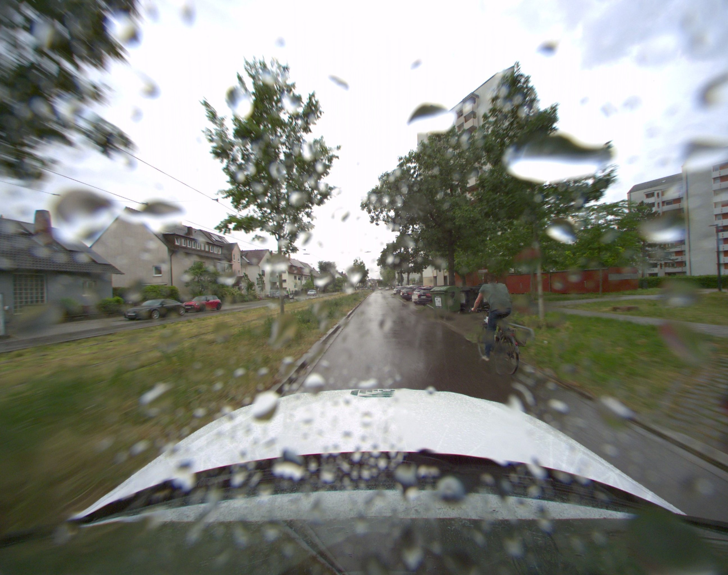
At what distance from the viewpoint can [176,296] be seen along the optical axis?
88.1 feet

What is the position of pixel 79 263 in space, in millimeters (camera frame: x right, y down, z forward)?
(-24337, -1831, 22894)

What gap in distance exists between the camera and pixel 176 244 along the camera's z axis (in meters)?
34.5

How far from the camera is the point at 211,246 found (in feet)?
137

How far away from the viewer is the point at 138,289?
2647 centimetres

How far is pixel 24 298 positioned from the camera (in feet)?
62.8

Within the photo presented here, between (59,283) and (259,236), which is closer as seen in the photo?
(259,236)

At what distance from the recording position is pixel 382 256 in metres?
42.0

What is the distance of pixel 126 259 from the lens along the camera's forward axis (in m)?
32.3

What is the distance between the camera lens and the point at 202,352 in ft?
21.7

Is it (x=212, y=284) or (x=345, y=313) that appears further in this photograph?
(x=212, y=284)

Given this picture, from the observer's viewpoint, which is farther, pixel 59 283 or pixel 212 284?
pixel 212 284

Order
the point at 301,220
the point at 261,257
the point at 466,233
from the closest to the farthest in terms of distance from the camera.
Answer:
the point at 301,220
the point at 466,233
the point at 261,257

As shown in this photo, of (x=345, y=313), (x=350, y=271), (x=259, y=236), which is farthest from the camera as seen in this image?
(x=350, y=271)

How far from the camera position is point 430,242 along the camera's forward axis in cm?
1623

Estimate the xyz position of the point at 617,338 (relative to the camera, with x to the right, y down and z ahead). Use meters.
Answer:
(5.30, 1.11, 5.82)

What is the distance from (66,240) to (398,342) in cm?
3297

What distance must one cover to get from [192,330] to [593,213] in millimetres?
28082

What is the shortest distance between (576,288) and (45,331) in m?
37.9

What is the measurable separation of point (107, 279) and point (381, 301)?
2549 cm

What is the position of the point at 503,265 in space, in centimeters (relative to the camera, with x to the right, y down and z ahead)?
(1053, -157, 2139)

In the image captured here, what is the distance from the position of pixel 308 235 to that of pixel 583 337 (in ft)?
24.6

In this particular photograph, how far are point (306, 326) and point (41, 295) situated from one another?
2435 centimetres
